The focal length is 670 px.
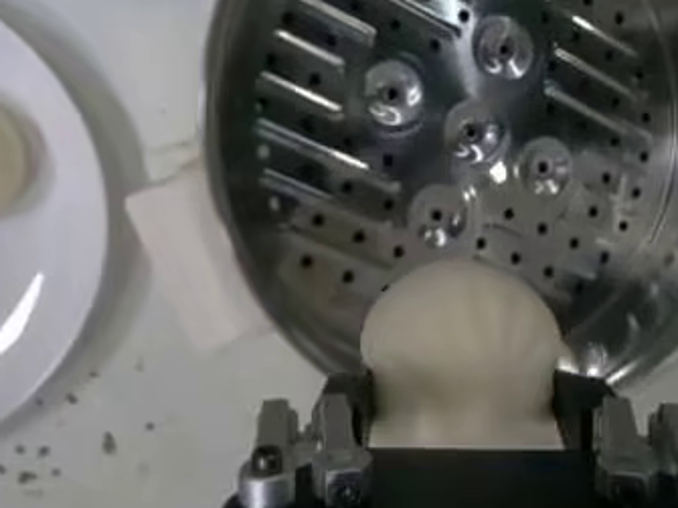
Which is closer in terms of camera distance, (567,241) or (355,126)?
(355,126)

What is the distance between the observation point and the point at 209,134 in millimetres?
293

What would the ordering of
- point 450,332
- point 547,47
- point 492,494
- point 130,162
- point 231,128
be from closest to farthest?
point 492,494 → point 450,332 → point 231,128 → point 547,47 → point 130,162

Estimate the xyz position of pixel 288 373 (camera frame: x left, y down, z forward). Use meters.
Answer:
(0.037, 0.091, 0.529)

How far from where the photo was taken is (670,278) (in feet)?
1.23

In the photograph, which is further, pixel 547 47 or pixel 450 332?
pixel 547 47

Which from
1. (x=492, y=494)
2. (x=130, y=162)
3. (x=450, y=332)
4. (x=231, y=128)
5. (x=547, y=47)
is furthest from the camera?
(x=130, y=162)

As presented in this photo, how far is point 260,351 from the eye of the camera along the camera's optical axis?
20.58 inches

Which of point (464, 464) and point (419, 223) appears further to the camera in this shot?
point (419, 223)

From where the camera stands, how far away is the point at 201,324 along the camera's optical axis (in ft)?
1.06

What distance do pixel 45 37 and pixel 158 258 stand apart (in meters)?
0.24

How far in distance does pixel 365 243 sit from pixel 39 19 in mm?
273

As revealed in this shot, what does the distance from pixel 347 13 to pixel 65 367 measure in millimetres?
315

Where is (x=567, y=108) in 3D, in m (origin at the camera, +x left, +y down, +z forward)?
(-0.139, -0.088, 0.390)

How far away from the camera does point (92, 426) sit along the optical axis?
50.6cm

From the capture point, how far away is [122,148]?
0.49 metres

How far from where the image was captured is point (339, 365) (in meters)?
0.32

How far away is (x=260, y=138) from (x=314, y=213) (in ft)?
0.16

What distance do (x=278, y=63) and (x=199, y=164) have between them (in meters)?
0.08

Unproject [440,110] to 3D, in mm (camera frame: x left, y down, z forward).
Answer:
(-58, -82, 376)

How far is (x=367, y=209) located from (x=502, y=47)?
0.12 meters

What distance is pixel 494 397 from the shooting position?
0.22 meters

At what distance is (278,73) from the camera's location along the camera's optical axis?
1.171 feet
